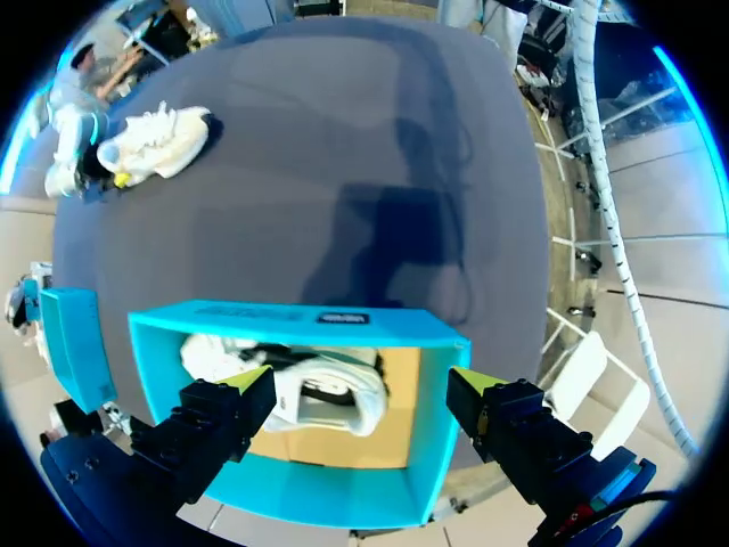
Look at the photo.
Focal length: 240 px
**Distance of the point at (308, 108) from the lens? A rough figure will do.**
approx. 311mm

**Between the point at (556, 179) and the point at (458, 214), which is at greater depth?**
the point at (556, 179)

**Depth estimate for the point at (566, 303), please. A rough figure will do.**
approx. 1118mm

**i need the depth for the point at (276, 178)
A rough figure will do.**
approx. 316mm

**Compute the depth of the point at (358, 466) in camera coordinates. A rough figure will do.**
approx. 329mm

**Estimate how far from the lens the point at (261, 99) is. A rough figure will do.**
approx. 308mm

